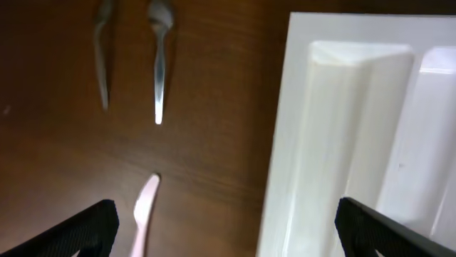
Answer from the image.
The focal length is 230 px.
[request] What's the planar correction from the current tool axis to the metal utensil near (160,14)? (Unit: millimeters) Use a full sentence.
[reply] The alignment correction needed for the metal utensil near (160,14) in the tool frame is 73 mm left and 73 mm up.
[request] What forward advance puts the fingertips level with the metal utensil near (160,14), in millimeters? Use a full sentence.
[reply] The axial distance from the jaws to the metal utensil near (160,14) is 206 mm.
